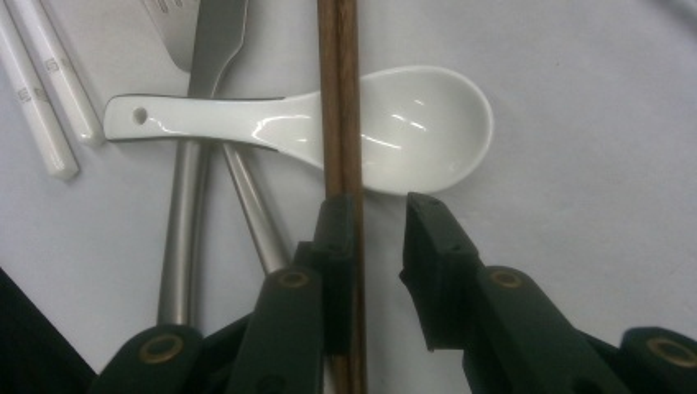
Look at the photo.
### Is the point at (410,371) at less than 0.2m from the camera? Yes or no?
yes

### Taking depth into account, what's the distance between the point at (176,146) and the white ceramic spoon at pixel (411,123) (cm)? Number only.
8.8

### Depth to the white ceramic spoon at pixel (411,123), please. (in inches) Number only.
4.6

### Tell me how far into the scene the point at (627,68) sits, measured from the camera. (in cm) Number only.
12.7

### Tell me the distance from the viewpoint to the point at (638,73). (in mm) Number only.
126

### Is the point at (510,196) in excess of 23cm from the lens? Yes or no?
no

